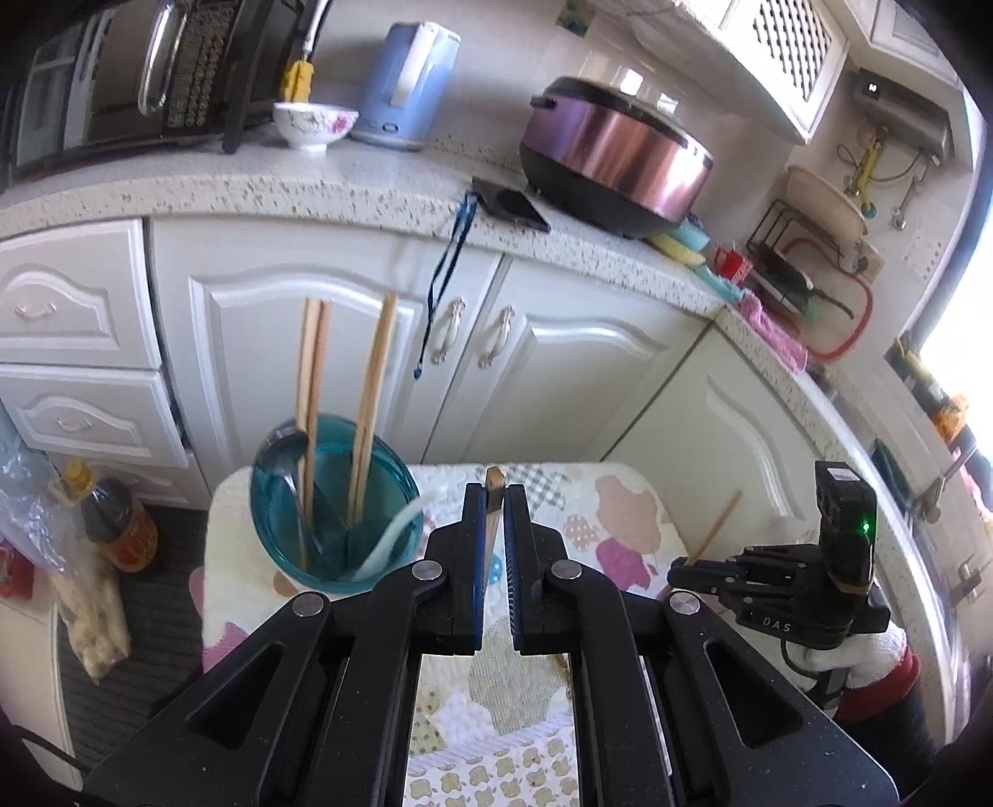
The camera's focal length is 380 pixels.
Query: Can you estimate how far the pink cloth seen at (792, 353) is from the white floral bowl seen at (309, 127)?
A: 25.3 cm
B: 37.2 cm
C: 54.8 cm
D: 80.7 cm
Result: D
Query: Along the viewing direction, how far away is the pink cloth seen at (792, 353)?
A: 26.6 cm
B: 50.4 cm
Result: B
